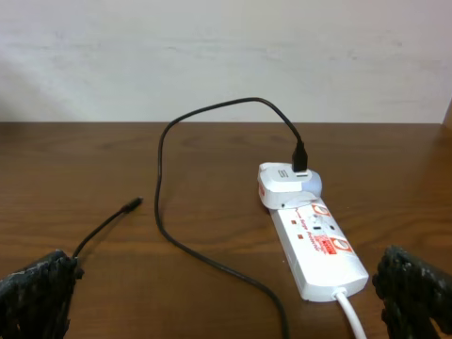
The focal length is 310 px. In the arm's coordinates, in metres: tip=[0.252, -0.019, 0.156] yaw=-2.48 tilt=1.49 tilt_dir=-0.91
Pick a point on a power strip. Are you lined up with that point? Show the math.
Power strip: pixel (327, 267)
Going straight down, the gripper lands: below the image
Error right in the image: about 0.099 m
Error up in the image: about 0.131 m
Image right, in the arm's axes = (cos(yaw), sin(yaw)) = (cos(-2.48), sin(-2.48)) = (-0.789, -0.614)
Image up, in the arm's axes = (-sin(yaw), cos(yaw)) = (0.614, -0.789)
Move = error right * image right + error up * image up = 0.099 * (-0.789, -0.614) + 0.131 * (0.614, -0.789) = (0.002, -0.164) m
Goal = tip + move = (0.252, -0.019) + (0.002, -0.164) = (0.254, -0.183) m
Distance to move = sqrt(0.002^2 + (-0.164)^2) = 0.164 m
Lined up (within 0.02 m)? 0.164 >= 0.02, so no
